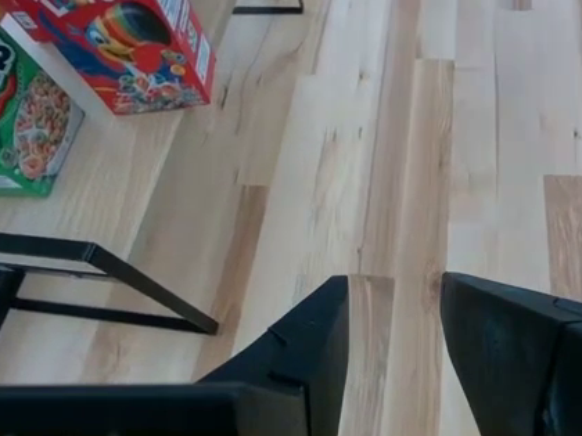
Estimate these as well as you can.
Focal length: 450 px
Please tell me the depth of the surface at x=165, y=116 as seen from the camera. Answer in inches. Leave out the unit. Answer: 12.6
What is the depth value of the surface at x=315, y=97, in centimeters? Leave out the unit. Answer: 49.6
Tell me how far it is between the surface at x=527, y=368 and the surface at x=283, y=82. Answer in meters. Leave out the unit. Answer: 0.488
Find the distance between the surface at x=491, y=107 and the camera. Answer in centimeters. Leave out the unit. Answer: 44.3
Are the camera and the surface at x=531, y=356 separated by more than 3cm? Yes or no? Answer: yes
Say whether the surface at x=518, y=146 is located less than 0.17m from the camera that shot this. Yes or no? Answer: no
